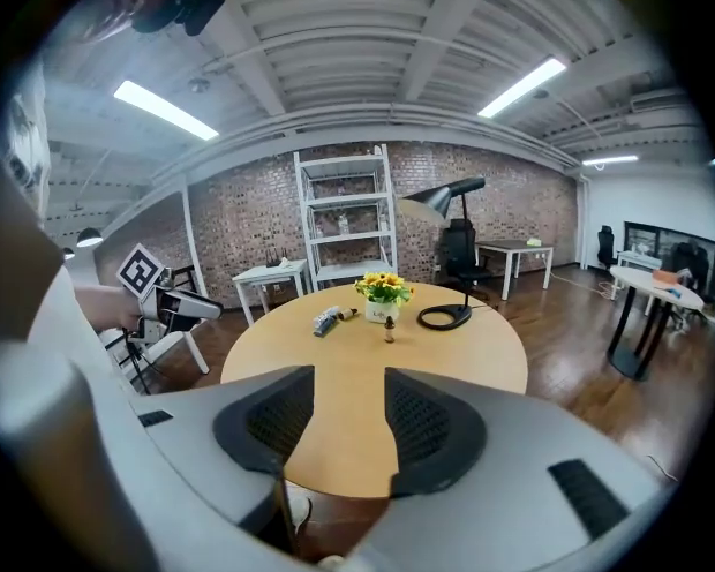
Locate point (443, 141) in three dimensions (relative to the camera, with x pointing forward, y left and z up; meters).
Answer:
(2.080, -1.363, 2.248)

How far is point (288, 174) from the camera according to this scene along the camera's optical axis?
2194mm

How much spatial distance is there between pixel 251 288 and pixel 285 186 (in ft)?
5.77

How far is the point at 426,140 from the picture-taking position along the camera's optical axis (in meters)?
2.08

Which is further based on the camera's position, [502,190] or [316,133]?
[502,190]

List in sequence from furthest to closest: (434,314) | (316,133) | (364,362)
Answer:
(316,133) > (434,314) > (364,362)

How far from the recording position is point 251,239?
242.9cm

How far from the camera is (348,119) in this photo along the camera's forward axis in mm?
1729

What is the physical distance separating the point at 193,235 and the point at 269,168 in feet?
6.02

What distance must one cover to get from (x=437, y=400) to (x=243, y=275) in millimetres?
2388

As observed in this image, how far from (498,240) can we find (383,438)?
138.80 inches

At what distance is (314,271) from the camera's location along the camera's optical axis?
195.0cm

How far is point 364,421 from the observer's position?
283 mm

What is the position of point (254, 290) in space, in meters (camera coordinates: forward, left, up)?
(2.697, 1.754, -0.077)

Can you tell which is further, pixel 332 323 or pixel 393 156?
pixel 393 156

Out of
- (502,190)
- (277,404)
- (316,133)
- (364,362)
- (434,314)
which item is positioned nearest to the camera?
(277,404)

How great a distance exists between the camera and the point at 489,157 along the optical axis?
7.145 feet

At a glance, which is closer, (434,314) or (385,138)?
(434,314)

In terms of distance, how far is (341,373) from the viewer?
1.354ft

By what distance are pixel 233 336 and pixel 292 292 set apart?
3.615ft

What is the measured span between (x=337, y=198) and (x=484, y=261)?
6.938 ft

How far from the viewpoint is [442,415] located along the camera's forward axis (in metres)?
0.07

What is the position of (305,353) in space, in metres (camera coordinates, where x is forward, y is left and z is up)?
(0.498, 0.158, -0.206)
